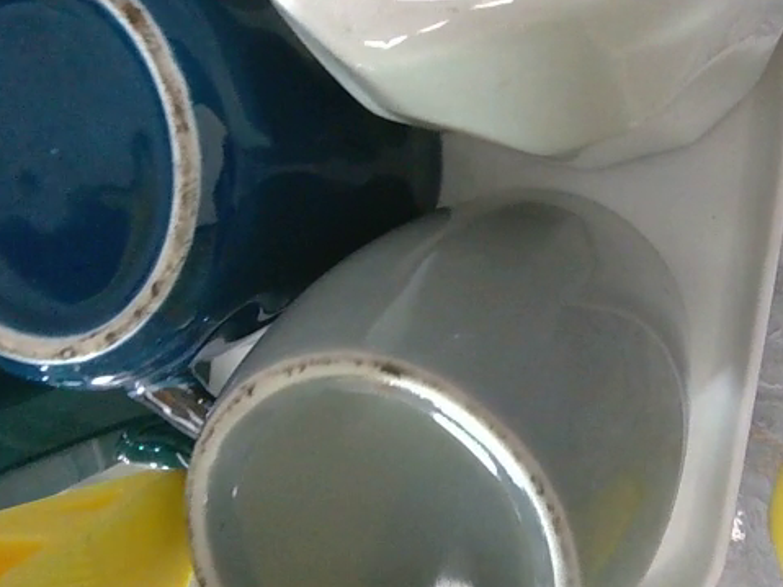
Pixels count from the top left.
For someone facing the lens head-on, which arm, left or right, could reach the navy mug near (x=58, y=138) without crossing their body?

right

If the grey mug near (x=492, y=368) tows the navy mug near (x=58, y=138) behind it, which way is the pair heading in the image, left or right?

right

